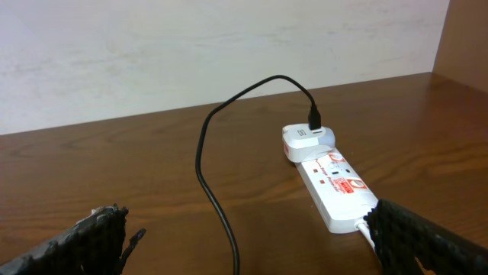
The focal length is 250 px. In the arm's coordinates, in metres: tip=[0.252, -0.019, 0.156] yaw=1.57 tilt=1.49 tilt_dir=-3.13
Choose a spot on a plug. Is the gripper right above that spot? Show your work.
Plug: pixel (307, 142)
Going straight down, the gripper lands: below the image
Error right in the image ≈ 0.075 m
Error up in the image ≈ 0.221 m
Image right, in the arm's axes = (cos(yaw), sin(yaw)) = (cos(1.57), sin(1.57)) = (0.001, 1.000)
Image up, in the arm's axes = (-sin(yaw), cos(yaw)) = (-1.000, 0.001)
Move = error right × image right + error up × image up = 0.075 × (0.001, 1.000) + 0.221 × (-1.000, 0.001) = (-0.221, 0.075) m
New position = tip + move = (0.252, -0.019) + (-0.221, 0.075) = (0.031, 0.056) m
Length of the move = √((-0.221)² + 0.075²) = 0.233 m
Lined up (within 0.02 m)? 0.233 ≥ 0.02, so no
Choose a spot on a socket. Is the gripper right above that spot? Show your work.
Socket: pixel (335, 183)
Going straight down, the gripper lands: below the image
Error right in the image ≈ 0.099 m
Error up in the image ≈ 0.172 m
Image right, in the arm's axes = (cos(yaw), sin(yaw)) = (cos(1.57), sin(1.57)) = (0.001, 1.000)
Image up, in the arm's axes = (-sin(yaw), cos(yaw)) = (-1.000, 0.001)
Move = error right × image right + error up × image up = 0.099 × (0.001, 1.000) + 0.172 × (-1.000, 0.001) = (-0.172, 0.099) m
New position = tip + move = (0.252, -0.019) + (-0.172, 0.099) = (0.080, 0.080) m
Length of the move = √((-0.172)² + 0.099²) = 0.198 m
Lined up (within 0.02 m)? 0.198 ≥ 0.02, so no
